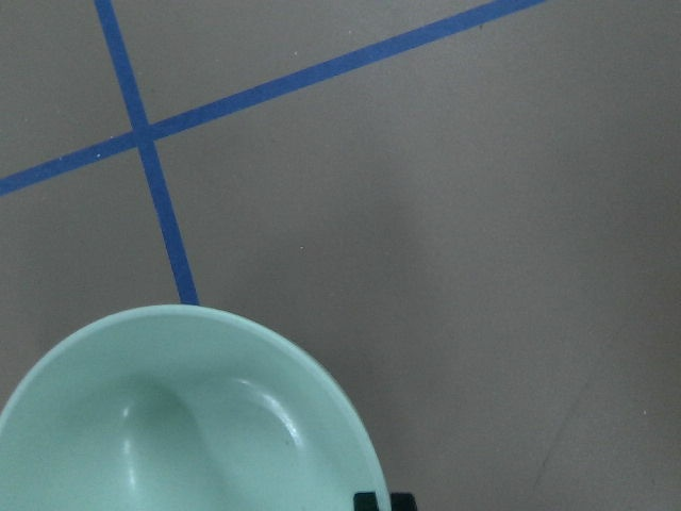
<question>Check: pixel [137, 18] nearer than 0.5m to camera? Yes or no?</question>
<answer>yes</answer>
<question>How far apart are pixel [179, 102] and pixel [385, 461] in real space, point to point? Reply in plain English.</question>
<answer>I'd say 0.226m.</answer>
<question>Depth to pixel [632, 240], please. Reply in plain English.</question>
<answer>Pixel [632, 240] sits about 0.249m away.</answer>
